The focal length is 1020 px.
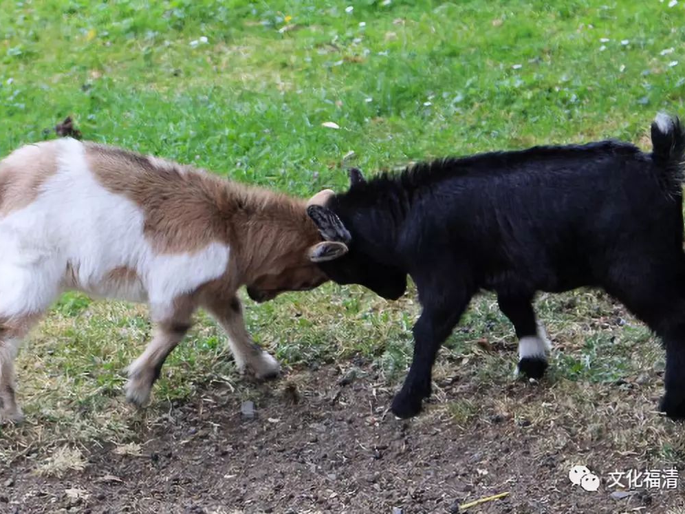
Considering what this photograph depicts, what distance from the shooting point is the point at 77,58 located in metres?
10.2

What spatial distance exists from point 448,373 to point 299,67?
4.94 meters

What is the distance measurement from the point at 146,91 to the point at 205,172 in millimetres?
4288

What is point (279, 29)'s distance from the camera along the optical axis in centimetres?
1050

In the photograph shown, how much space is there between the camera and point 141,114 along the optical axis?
28.6 ft

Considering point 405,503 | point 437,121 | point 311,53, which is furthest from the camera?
point 311,53

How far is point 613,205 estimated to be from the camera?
176 inches

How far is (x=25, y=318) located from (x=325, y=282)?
5.14 ft

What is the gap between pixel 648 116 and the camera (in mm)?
7911

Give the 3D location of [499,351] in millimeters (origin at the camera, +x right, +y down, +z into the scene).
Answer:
(867, 524, 5618)

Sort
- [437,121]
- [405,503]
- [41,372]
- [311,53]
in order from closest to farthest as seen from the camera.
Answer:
[405,503] < [41,372] < [437,121] < [311,53]

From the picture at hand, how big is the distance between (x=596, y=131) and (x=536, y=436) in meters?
3.70

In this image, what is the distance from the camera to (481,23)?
32.4ft

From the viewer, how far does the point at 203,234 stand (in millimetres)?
4966

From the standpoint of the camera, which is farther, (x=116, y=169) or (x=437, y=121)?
(x=437, y=121)

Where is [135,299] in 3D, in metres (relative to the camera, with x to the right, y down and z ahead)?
(-1.05, 0.22, 5.16)

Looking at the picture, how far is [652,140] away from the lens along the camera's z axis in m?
4.49

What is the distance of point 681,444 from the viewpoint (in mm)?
4543

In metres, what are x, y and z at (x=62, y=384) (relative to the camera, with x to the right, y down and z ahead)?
(-1.50, 0.68, 5.42)

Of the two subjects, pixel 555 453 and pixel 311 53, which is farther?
pixel 311 53

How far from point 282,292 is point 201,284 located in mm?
577

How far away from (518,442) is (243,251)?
1.63 metres
